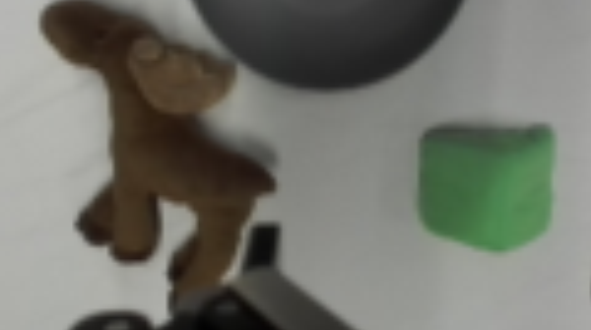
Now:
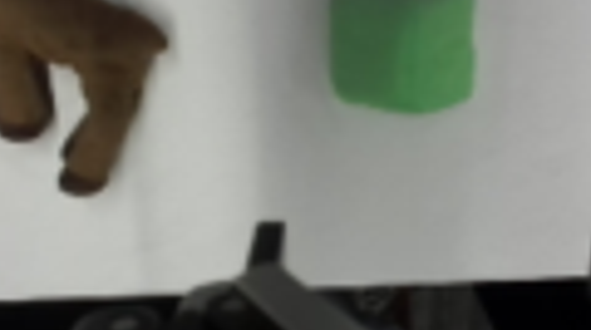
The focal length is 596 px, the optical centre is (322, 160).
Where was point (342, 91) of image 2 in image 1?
[431, 227]
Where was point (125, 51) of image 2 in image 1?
[239, 196]
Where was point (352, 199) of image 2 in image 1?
[428, 316]
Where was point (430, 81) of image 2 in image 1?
[515, 225]
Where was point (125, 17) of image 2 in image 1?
[241, 164]
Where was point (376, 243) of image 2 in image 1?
out of view
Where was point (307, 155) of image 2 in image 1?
[390, 276]
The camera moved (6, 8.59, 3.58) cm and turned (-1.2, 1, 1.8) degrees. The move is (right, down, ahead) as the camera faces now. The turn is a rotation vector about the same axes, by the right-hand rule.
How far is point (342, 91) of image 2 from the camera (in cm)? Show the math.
In image 1: (431, 227)
Lens distortion: small
With the camera's turn undone = (431, 227) rotated by (1.2, -1, -1.8) degrees = (422, 211)
Shift in y = 211 - 91 = 120 px
Pixels from centre = 211 - 160 = 51 px
Depth = (focal length * move down - pixels from centre * move ahead) / shift = (596 * 8.59 - 51 * 3.58) / 120 = (5119.64 - 182.58) / 120 = 4937.06 / 120 = 41.1 cm
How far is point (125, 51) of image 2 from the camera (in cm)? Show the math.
In image 1: (239, 196)
Lens distortion: small
With the camera's turn undone = (239, 196) rotated by (1.2, -1, -1.8) degrees = (229, 186)
Shift in y = 186 - 51 = 135 px
Pixels from centre = 186 - 160 = 26 px
Depth = (focal length * move down - pixels from centre * move ahead) / shift = (596 * 8.59 - 26 * 3.58) / 135 = (5119.64 - 93.08) / 135 = 5026.56 / 135 = 37.2 cm
